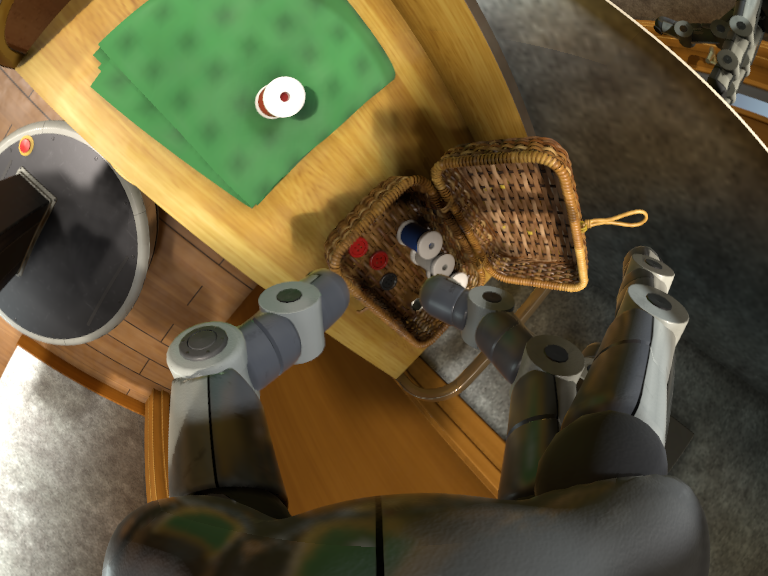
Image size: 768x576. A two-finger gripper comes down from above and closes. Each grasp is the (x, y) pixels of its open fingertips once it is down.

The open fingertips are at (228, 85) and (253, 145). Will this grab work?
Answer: No

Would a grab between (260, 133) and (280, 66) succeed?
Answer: Yes

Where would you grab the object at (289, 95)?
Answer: [[265, 70], [287, 130]]

